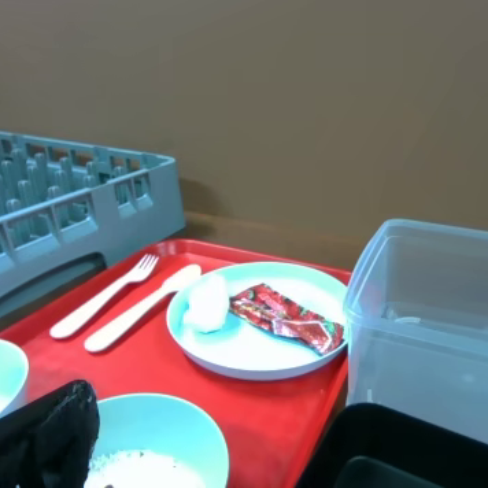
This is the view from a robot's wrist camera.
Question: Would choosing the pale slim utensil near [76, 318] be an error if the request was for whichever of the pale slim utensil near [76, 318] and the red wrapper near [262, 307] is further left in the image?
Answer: no

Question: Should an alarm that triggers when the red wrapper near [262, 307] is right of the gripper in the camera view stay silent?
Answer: yes

